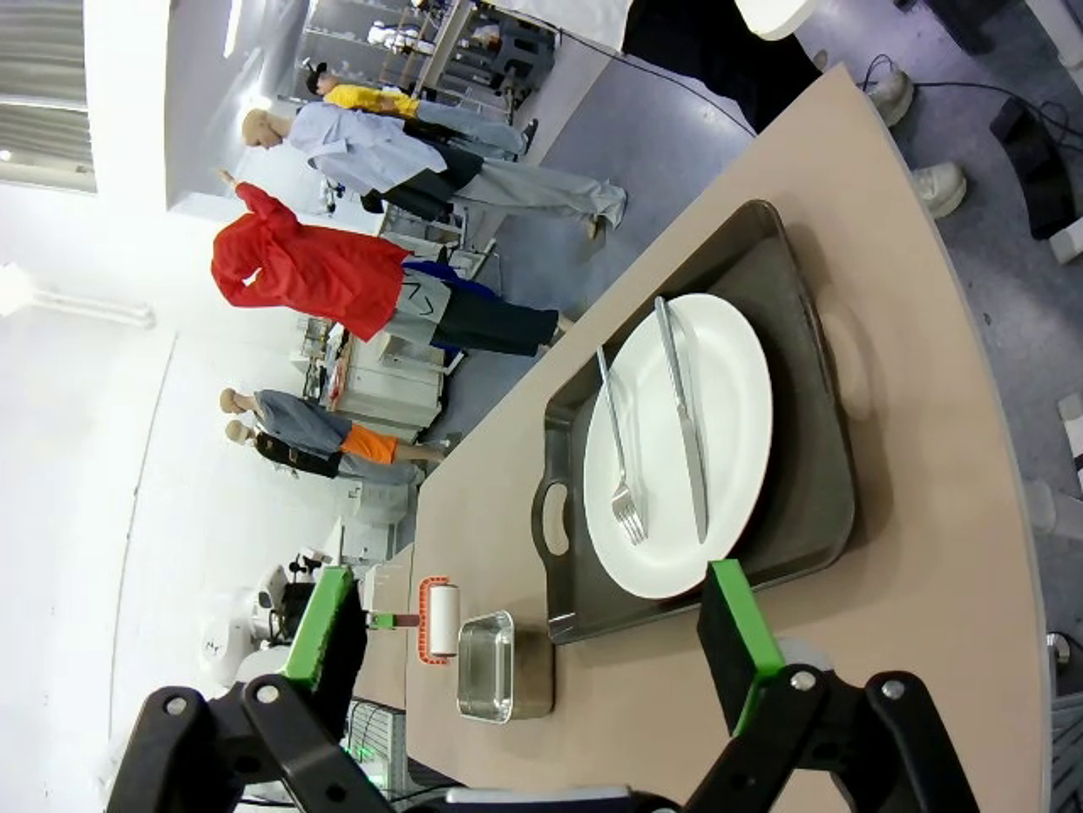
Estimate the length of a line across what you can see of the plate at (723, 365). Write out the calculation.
Real span ≈ 25.5 cm
Edge pixels: (642, 597), (713, 297)
Span in the image = √((713 - 642)² + (597 - 297)²) = 308 px
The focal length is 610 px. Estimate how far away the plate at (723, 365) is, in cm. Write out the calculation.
Distance = focal length × real span / span in the image = 610 × 25.5 / 308 = 50.5 cm
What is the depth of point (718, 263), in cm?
49.7
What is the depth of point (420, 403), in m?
4.83
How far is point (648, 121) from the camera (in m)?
2.46
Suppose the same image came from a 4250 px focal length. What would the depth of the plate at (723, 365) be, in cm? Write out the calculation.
Distance = focal length × real span / span in the image = 4250 × 25.5 / 308 = 351.9 cm
